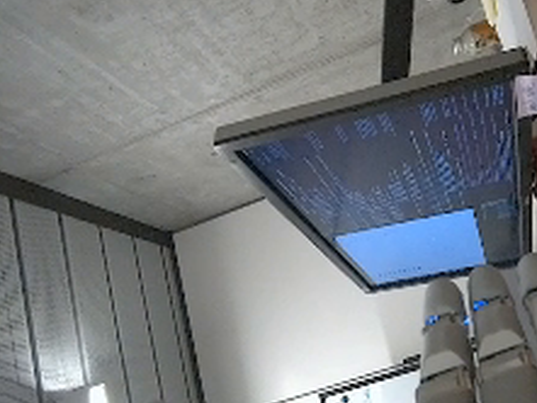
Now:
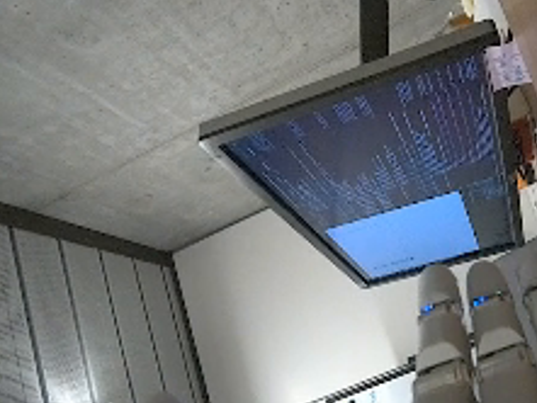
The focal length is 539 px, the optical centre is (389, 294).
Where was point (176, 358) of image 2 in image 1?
[170, 340]
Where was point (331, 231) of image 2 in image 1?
[340, 238]
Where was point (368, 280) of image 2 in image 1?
[372, 285]
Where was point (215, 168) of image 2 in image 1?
[221, 153]
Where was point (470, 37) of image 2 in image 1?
[499, 65]
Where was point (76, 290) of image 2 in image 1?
[75, 269]
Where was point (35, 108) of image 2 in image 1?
[43, 81]
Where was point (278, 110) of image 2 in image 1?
[298, 121]
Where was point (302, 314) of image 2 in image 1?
[300, 304]
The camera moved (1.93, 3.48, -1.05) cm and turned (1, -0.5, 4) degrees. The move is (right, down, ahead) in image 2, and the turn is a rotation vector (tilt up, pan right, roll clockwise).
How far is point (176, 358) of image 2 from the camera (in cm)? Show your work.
Match in image 1: (170, 340)
Lens distortion: small
Without the rotation = (170, 340) rotated by (-1, 0.5, -4) degrees = (179, 364)
Parallax in y = 364 - 358 = 6 px, too small to triangulate
Depth: about 233.7 cm
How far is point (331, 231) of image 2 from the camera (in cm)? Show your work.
Match in image 1: (340, 238)
Lens distortion: small, but non-square pixels can throw off triangulation
Depth: about 92.5 cm
